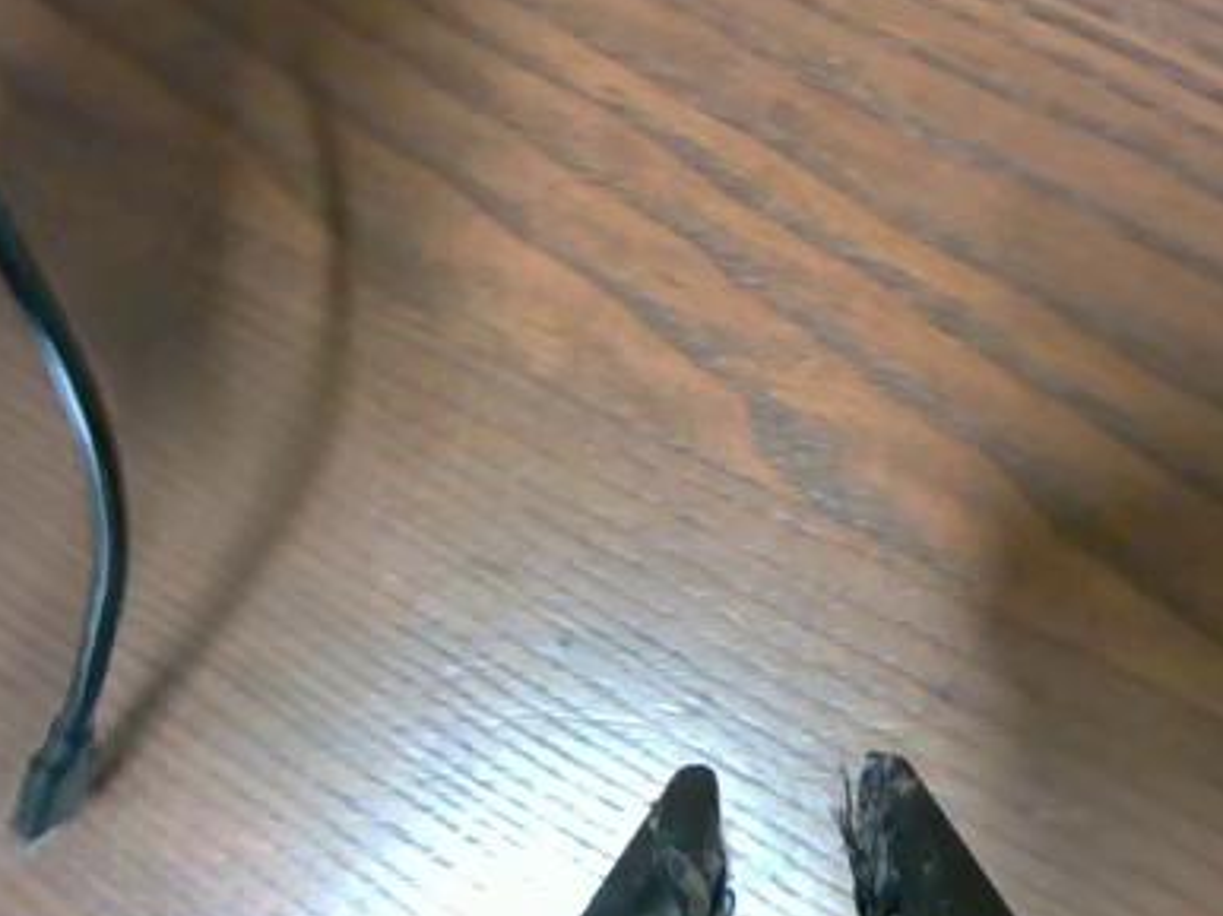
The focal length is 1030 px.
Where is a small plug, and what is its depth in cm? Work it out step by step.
Position in the image: (61, 765)
Edges: (37, 838), (72, 736)
Apparent span = sqrt((72 - 37)^2 + (838 - 736)^2) = 108 px
Physical span: about 2.0 cm
Depth = focal length * physical span / apparent span = 1030 * 2.0 / 108 = 19.1 cm
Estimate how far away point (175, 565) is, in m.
0.19
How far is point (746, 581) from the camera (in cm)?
16.9
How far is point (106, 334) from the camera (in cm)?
19.4
